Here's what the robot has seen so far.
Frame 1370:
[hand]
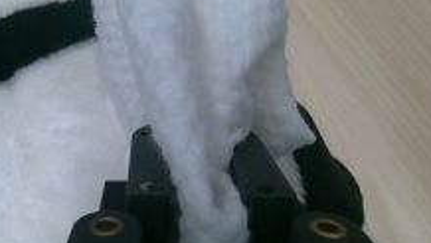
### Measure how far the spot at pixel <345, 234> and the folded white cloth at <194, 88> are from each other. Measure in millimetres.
39

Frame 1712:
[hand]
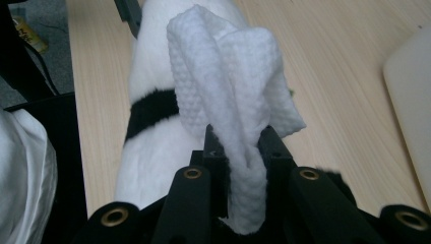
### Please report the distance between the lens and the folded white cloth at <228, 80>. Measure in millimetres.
93

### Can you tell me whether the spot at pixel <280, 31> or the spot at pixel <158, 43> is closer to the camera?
spot at pixel <158, 43>

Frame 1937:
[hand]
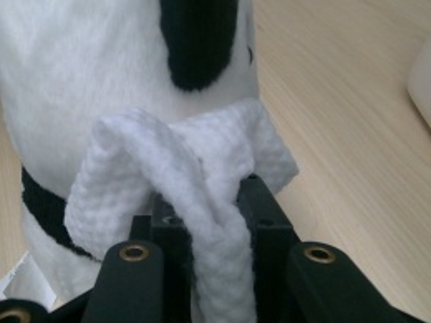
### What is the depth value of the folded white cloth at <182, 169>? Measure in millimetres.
81

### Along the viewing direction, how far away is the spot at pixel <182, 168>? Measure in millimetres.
81

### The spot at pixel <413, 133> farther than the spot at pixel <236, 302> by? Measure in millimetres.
268

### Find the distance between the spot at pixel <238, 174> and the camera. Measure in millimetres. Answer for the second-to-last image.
79

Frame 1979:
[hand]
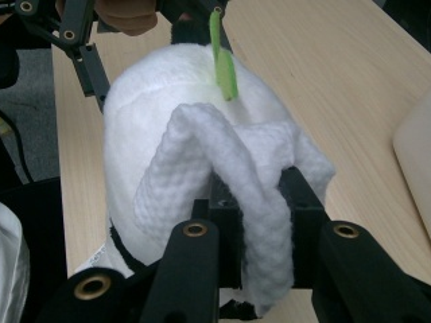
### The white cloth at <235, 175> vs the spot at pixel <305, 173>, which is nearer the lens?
white cloth at <235, 175>

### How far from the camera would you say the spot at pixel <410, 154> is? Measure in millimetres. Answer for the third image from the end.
258

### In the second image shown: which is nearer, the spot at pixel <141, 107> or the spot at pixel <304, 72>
spot at pixel <141, 107>

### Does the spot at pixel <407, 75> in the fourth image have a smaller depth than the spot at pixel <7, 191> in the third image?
nope

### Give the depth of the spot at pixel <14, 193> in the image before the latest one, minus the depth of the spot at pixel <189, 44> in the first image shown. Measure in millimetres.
201

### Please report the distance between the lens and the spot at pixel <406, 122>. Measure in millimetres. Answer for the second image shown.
265

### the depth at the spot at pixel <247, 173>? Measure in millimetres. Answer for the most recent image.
80

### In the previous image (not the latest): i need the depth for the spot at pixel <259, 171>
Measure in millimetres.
114

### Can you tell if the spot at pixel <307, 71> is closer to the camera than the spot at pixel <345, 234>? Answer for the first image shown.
nope

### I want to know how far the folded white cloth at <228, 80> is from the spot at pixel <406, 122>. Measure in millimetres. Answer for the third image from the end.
283

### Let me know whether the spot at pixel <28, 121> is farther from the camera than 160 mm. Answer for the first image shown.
nope

